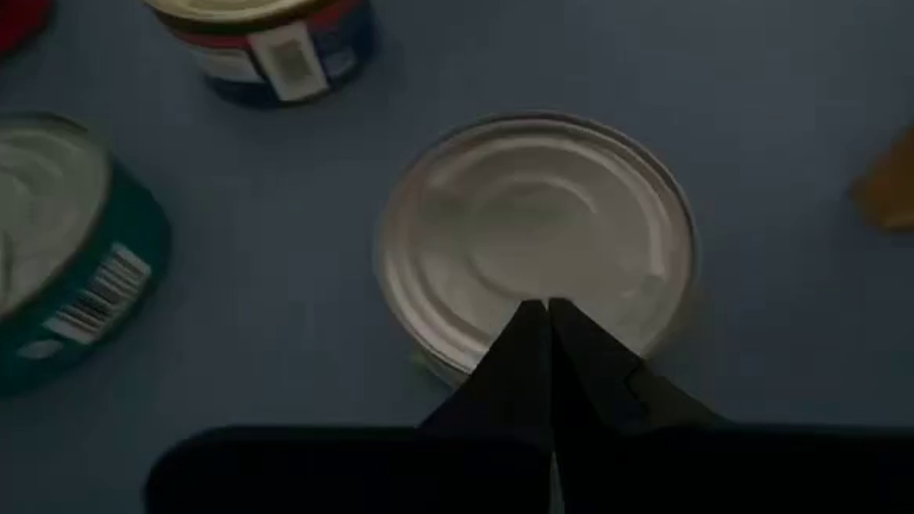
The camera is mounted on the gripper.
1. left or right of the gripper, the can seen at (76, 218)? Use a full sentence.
The can seen at (76, 218) lies to the gripper's left.
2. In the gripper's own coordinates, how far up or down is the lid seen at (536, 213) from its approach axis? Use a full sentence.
The TCP, moving up or down in the tool frame to center on the lid seen at (536, 213), needs to go 1.3 centimetres up.
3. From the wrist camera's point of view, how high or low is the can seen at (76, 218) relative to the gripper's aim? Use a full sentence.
In the eye-in-hand camera, the up/down gap between the gripper's aim and the can seen at (76, 218) is 0.9 centimetres up.
